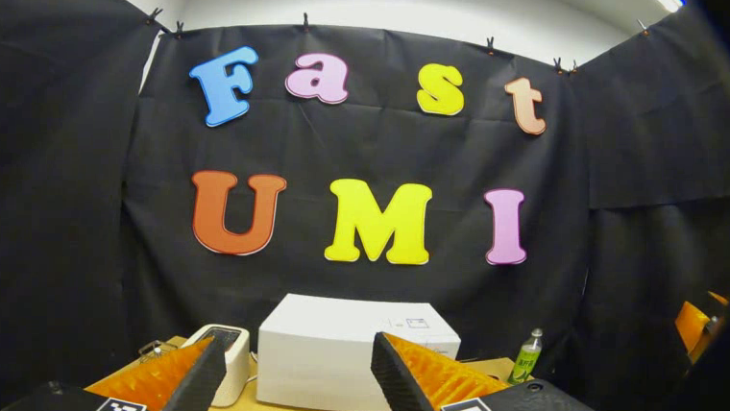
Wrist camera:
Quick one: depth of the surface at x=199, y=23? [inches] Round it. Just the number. 41
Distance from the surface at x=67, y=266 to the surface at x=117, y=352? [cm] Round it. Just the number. 41
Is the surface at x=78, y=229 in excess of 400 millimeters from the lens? yes
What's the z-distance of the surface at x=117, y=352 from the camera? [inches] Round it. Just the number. 27
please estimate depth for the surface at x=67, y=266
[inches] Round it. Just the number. 22
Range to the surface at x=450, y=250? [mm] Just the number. 1015
